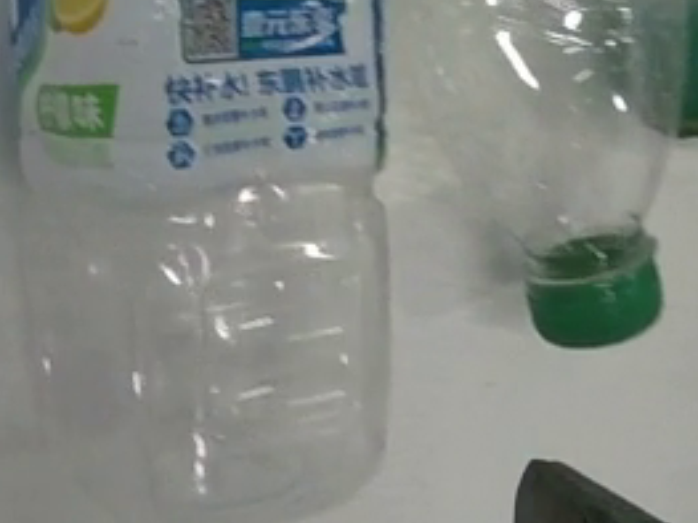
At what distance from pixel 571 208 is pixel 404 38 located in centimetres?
5.7

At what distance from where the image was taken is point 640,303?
11.18 inches

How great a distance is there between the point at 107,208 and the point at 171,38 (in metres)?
0.032

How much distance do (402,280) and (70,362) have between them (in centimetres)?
9.7

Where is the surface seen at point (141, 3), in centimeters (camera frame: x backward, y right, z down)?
(-18.9, -3.4, -4.2)

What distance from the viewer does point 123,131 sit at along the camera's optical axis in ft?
0.631

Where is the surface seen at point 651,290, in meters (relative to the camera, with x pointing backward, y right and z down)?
(-0.287, 0.072, 0.008)

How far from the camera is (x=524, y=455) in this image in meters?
0.334

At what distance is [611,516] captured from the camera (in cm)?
11.7

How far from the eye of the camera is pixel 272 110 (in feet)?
0.663

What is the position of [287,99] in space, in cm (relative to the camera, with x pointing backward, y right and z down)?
(-20.3, -1.1, -2.8)

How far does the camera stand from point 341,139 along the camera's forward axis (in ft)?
0.691

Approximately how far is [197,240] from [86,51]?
39 mm

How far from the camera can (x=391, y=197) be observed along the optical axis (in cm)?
29.6

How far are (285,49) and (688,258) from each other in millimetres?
192

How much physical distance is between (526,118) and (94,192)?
10.9cm

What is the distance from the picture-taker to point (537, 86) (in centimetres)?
25.9

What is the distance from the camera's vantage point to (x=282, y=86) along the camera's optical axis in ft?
0.665
